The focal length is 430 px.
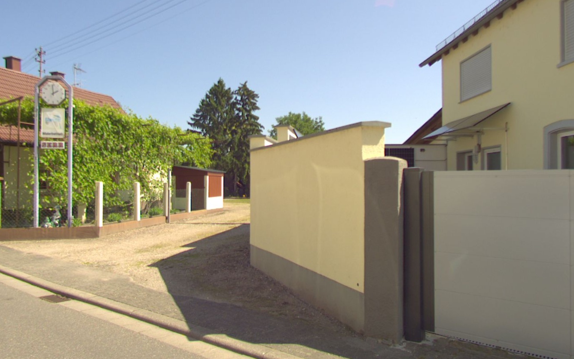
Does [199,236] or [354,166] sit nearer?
[354,166]

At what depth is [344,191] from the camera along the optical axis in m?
4.81

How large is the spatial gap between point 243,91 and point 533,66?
54198 mm

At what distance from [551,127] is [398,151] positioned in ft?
25.6

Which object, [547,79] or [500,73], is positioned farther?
[500,73]

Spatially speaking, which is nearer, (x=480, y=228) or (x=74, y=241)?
(x=480, y=228)

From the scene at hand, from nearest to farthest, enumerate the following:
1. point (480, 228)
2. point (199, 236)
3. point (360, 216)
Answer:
point (480, 228) < point (360, 216) < point (199, 236)

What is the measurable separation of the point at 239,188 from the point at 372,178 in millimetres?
62322

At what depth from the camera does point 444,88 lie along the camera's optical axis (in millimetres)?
15666

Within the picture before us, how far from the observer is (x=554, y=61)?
33.3 ft

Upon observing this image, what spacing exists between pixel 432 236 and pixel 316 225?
1.54 m

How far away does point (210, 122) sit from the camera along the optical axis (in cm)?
6517

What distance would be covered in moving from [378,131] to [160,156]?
51.7 feet

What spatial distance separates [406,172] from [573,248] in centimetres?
138

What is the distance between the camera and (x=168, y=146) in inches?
753

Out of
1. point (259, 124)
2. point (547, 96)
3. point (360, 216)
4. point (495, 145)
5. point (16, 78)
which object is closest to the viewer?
point (360, 216)

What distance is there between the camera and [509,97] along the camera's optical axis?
11.8 metres

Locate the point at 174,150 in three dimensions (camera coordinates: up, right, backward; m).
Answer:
(1.33, -5.34, -19.84)

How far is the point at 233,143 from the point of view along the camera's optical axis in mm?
60612

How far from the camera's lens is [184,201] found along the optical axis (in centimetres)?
1985

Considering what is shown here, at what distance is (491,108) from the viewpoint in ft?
42.1

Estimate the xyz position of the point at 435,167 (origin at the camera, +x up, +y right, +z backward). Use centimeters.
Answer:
(12, 138, -424)

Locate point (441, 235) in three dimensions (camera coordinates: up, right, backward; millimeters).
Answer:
(-502, 1413, -4187)
